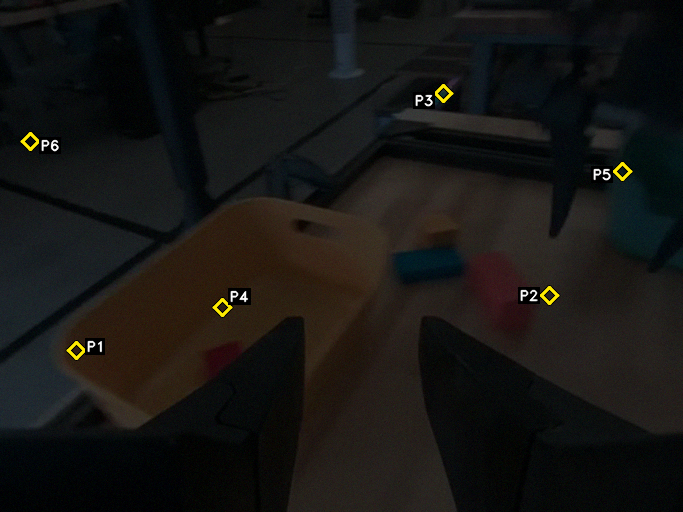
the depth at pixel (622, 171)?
38.7 cm.
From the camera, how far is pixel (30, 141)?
321.0 cm.
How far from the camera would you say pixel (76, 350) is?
26.6 cm.
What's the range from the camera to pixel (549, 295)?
38.8 cm.
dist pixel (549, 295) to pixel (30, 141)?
380.5 cm.
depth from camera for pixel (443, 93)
176.6 cm.
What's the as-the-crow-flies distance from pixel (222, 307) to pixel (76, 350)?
13.2 cm.
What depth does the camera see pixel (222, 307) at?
38.4 cm.
